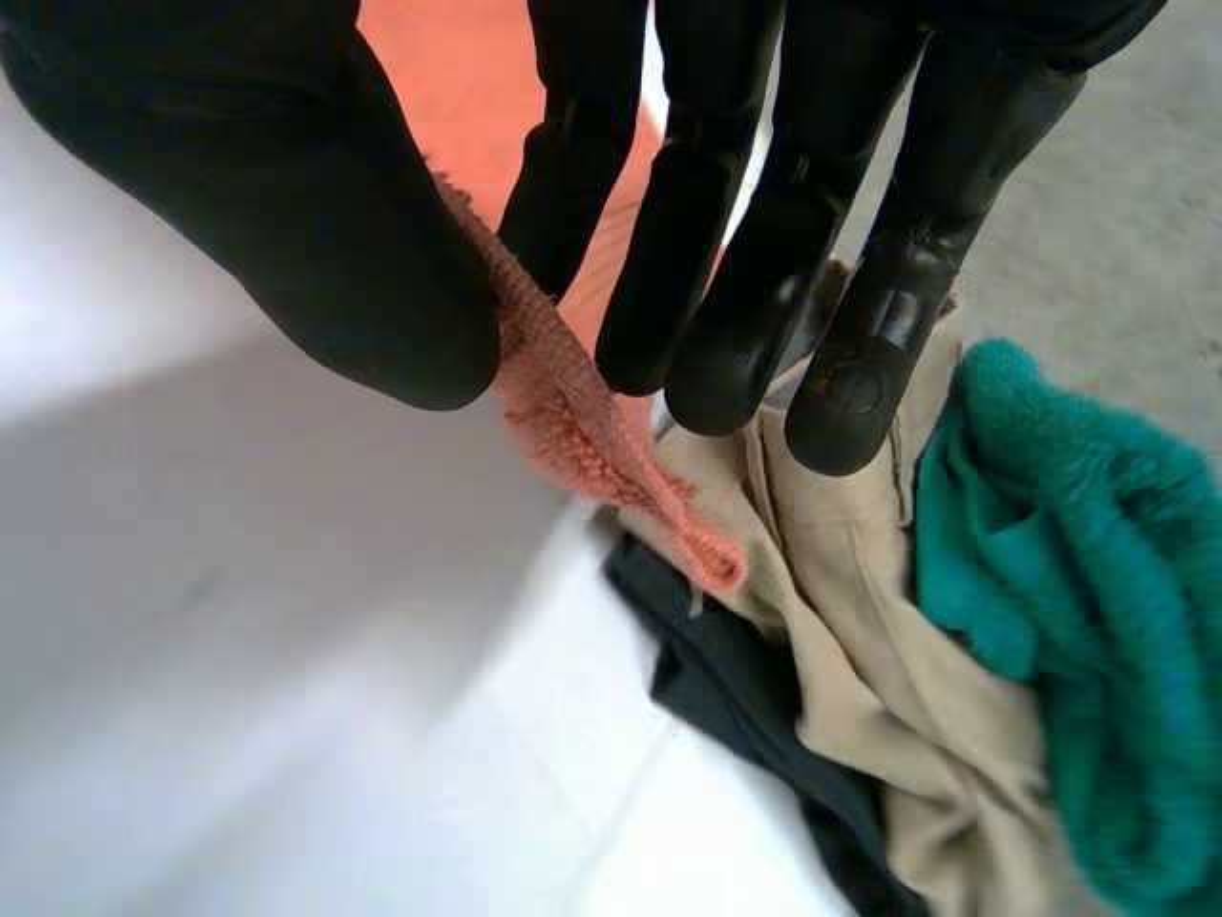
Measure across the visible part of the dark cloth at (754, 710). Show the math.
Physical size ≈ 14.2 cm
Opposite edges: (610, 558), (884, 846)
Size in the image = sqrt((884 - 610)^2 + (846 - 558)^2) = 398 px
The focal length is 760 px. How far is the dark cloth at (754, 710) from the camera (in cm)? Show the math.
Distance from the camera = focal length * physical size / size in the image = 760 * 14.2 / 398 = 27.1 cm
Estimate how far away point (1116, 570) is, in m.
0.202
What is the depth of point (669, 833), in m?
0.259
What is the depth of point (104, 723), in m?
0.158
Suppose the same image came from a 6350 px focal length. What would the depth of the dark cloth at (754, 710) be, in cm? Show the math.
Distance from the camera = focal length * physical size / size in the image = 6350 * 14.2 / 398 = 226.6 cm
